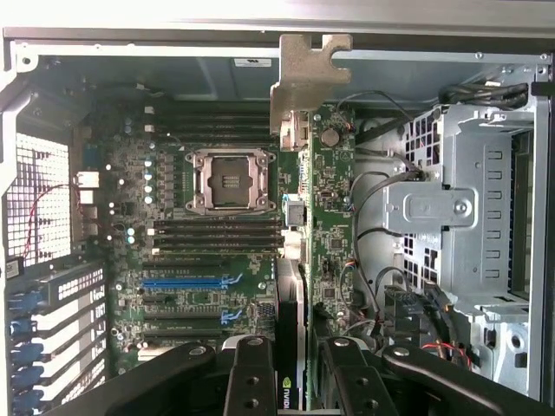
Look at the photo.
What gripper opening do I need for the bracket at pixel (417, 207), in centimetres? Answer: around 4.8 cm
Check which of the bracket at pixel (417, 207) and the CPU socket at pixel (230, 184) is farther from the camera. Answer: the CPU socket
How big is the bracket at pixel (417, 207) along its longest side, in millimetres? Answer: around 85 mm
